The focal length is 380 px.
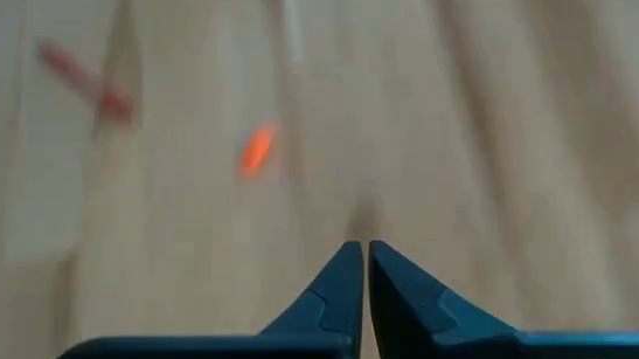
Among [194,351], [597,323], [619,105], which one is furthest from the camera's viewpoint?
[619,105]

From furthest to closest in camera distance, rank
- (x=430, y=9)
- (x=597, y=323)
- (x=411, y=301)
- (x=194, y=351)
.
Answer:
1. (x=430, y=9)
2. (x=597, y=323)
3. (x=411, y=301)
4. (x=194, y=351)

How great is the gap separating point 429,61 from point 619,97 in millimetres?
101

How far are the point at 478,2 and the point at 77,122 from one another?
0.254 metres

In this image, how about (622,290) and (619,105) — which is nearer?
(622,290)

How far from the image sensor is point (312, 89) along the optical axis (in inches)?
8.72

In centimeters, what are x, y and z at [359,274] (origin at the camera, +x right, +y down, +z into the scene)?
(0.9, 2.0, 8.0)

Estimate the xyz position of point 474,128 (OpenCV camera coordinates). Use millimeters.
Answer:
(83, -27, 200)

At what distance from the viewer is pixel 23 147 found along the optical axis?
23.7 centimetres

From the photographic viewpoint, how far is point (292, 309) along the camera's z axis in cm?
6.6

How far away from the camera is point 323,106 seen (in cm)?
21.7

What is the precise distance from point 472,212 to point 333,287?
0.445 ft

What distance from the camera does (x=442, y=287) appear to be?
0.074m

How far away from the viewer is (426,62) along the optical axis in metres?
0.217

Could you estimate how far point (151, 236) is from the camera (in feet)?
0.679

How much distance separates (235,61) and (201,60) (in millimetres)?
22

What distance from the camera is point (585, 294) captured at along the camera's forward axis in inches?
6.60

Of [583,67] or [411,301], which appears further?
[583,67]

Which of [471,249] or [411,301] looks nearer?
[411,301]

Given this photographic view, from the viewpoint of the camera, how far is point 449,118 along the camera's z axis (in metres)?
0.204

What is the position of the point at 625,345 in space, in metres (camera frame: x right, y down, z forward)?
(0.028, 0.015, 0.033)

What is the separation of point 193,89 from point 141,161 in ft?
0.173
